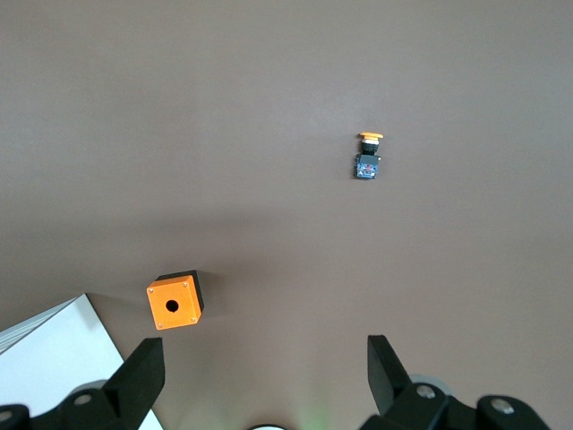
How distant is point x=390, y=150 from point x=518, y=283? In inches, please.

14.3 inches

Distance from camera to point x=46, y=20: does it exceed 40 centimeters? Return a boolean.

true

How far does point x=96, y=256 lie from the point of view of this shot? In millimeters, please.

628 millimeters

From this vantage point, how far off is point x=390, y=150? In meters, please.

0.613 meters

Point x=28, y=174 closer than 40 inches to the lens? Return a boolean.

true

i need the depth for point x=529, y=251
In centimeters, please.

65.1 centimeters

